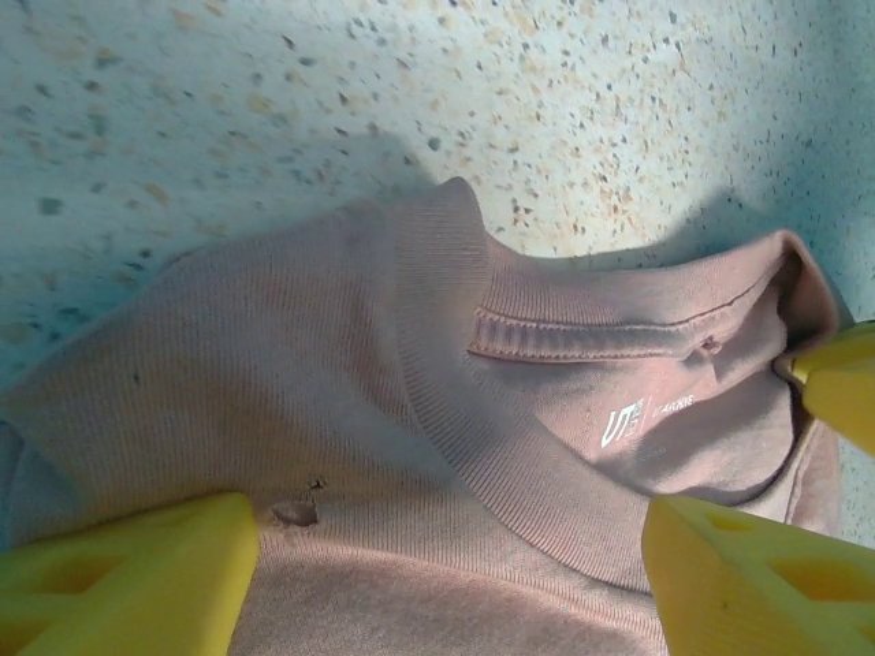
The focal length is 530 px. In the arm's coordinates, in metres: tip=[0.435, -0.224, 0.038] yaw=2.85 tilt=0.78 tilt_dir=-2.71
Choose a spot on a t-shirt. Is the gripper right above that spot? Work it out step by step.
T-shirt: at (274, 369)
Going straight down, the gripper lands at: (431, 516)
Gap right in the image ≈ -0.027 m
Gap up in the image ≈ 0.026 m
Image right, in the arm's axes = (cos(yaw), sin(yaw)) = (cos(2.85), sin(2.85)) = (-0.958, 0.287)
Image up, in the arm's axes = (-sin(yaw), cos(yaw)) = (-0.287, -0.958)
Move = gap right × image right + gap up × image up = -0.027 × (-0.958, 0.287) + 0.026 × (-0.287, -0.958) = (0.018, -0.033) m
Goal = tip + move = (0.435, -0.224) + (0.018, -0.033) = (0.453, -0.257) m
Distance to move = √(0.018² + (-0.033)²) = 0.038 m
Lined up (within 0.02 m)? 0.038 ≥ 0.02, so no
